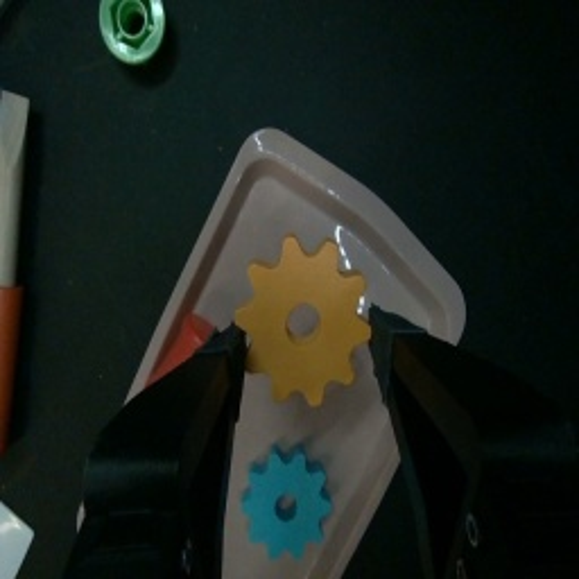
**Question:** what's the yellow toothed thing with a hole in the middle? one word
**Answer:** gear

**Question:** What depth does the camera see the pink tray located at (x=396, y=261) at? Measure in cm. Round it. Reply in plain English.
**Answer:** 19 centimeters.

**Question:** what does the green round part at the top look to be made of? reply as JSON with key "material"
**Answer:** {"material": "plastic"}

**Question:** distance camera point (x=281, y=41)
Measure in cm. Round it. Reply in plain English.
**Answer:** The camera is 19 centimeters from point (x=281, y=41).

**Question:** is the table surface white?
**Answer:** no, it's dark

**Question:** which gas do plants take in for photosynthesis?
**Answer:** carbon dioxide

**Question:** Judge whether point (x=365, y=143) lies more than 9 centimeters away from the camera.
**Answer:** Yes

